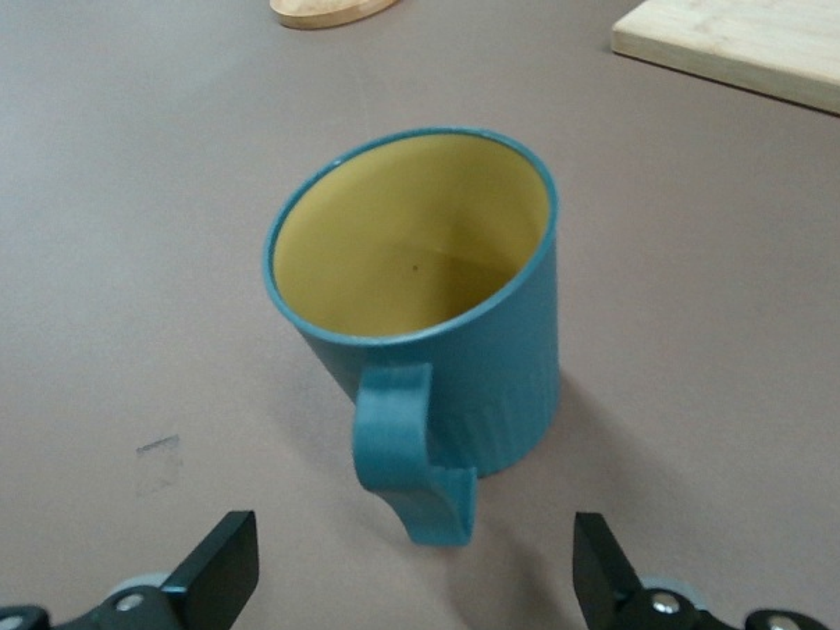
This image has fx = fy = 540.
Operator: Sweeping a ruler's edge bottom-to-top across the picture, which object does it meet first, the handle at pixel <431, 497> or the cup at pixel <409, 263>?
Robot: The handle
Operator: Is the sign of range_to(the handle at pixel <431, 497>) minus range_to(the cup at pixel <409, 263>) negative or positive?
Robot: Negative
